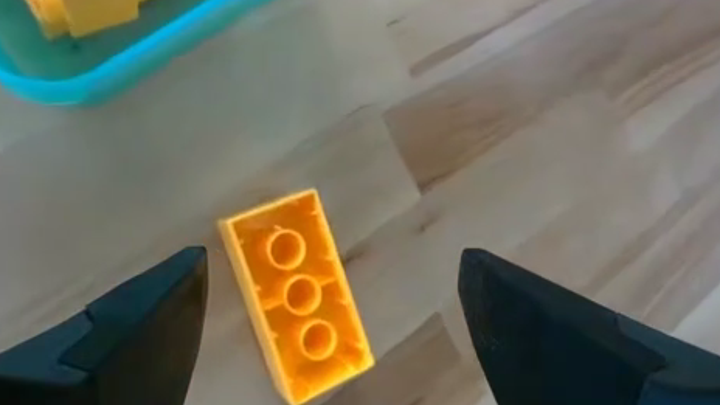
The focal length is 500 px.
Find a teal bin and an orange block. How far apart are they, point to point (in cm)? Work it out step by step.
Teal bin: at (157, 36), depth: about 11.0 cm
Orange block: at (278, 236), depth: about 16.6 cm
Gap across the image: about 5.5 cm
Depth gap = 16.6 - 11.0 = 5.6 cm
Straight-line distance = sqrt(gap across the image^2 + depth gap^2) = sqrt(5.5^2 + 5.6^2) = 7.8 cm
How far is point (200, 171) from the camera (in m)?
0.18
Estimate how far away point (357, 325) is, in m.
0.17
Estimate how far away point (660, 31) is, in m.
0.26
